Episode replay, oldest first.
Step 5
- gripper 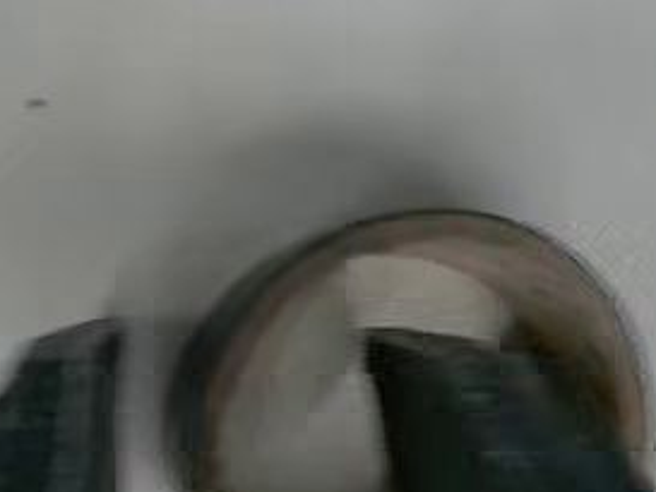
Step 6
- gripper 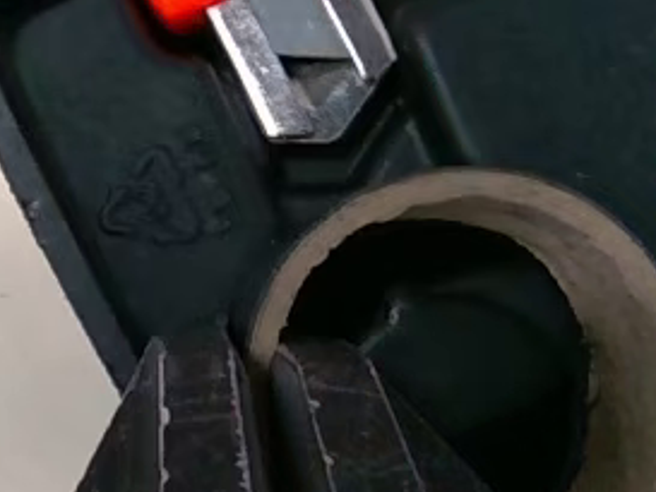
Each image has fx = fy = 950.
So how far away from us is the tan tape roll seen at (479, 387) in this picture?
11.3 cm
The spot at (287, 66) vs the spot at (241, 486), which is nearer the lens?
the spot at (241, 486)
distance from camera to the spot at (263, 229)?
11.1 cm
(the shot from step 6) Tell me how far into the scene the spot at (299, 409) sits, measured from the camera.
9.8 cm
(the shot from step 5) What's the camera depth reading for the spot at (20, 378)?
9.5 cm
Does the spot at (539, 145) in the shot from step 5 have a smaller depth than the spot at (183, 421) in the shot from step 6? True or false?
false
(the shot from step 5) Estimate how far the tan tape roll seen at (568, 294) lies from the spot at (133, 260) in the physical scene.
5.4 cm
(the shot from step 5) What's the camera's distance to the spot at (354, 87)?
11.8 cm
